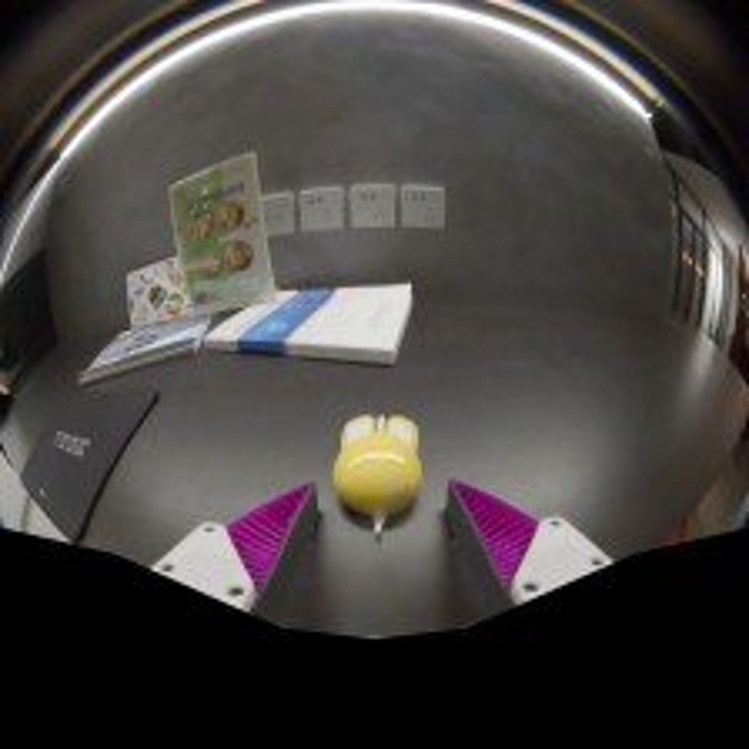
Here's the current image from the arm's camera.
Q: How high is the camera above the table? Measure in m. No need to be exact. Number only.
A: 0.18
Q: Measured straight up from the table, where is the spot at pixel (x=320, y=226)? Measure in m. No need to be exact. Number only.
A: 0.15
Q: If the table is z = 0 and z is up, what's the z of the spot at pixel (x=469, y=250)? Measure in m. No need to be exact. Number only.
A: 0.10
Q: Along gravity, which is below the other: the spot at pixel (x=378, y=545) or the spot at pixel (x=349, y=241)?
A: spot at pixel (x=378, y=545)
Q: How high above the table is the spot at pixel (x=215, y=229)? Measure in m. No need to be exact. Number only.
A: 0.19
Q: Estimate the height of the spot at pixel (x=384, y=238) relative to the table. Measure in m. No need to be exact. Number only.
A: 0.12
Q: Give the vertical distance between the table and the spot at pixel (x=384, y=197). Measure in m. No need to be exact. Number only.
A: 0.21
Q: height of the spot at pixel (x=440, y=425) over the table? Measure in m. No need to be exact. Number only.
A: 0.00
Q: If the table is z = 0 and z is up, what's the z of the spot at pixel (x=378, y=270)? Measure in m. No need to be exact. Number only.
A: 0.05
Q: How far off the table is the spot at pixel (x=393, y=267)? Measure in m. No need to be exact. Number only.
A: 0.06
